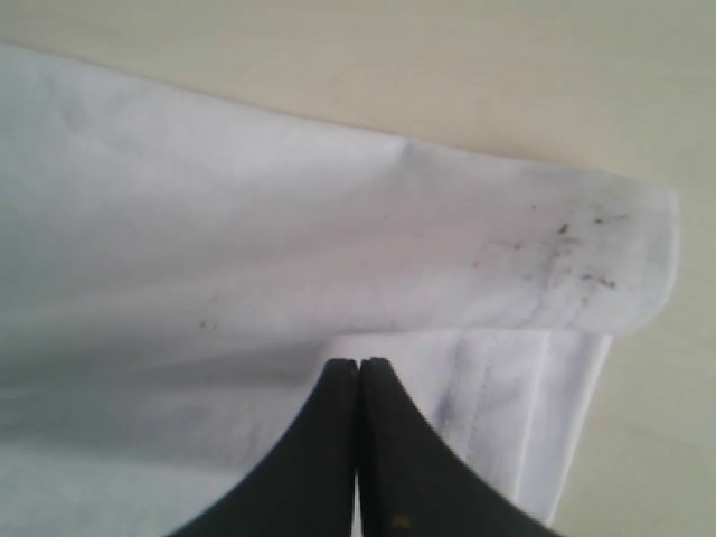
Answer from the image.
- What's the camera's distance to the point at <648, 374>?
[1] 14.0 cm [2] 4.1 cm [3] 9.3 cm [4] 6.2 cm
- 1
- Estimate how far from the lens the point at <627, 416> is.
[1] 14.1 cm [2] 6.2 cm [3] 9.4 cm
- 1
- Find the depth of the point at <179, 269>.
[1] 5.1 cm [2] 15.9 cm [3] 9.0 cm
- 2
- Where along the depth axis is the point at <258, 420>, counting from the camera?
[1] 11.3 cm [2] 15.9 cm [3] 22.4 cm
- 2
